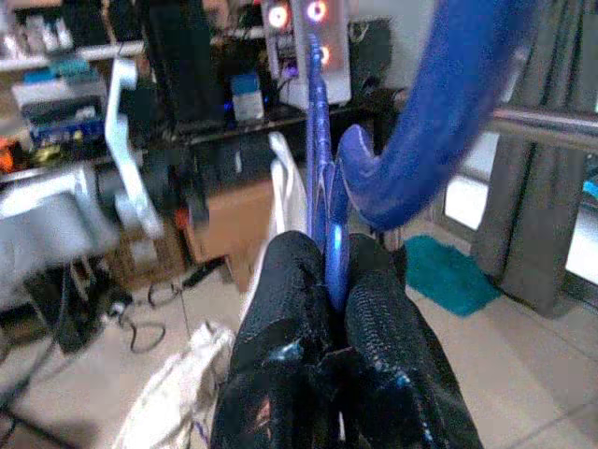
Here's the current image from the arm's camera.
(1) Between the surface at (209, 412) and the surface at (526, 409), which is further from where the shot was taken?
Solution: The surface at (209, 412).
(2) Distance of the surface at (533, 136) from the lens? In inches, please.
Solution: Approx. 8.1 in.
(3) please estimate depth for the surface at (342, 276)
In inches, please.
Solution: Approx. 2.9 in.
